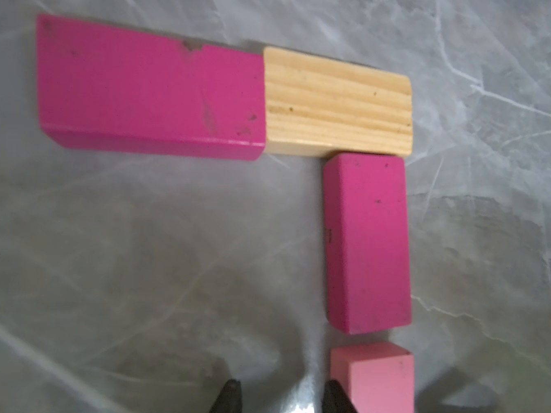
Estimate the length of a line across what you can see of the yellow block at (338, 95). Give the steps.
Physical size ≈ 3.0 cm
Endpoints: (338, 61), (338, 151)
Apparent size = 151 - 61 = 90 px
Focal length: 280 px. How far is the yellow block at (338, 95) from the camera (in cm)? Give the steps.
Distance = focal length × physical size / apparent size = 280 × 3.0 / 90 = 9.3 cm
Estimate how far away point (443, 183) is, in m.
0.13
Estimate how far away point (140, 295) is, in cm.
8.9
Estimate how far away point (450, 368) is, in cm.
13.0
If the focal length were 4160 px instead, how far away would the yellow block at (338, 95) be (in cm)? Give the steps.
Distance = focal length × physical size / apparent size = 4160 × 3.0 / 90 = 138.7 cm
